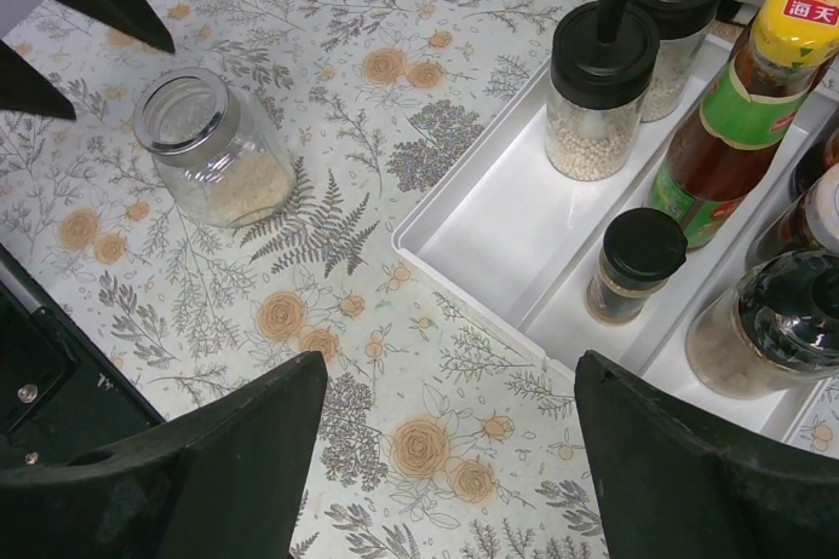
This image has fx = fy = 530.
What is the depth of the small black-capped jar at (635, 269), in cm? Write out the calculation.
True size ≈ 3.9 cm
Opposite edges: (603, 240), (658, 289)
Apparent size = √((658 - 603)² + (289 - 240)²) = 74 px
Depth = focal length × true size / apparent size = 530 × 3.9 / 74 = 27.9 cm
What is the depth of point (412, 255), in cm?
35.7
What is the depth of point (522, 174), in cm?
40.7
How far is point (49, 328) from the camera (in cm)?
42.6
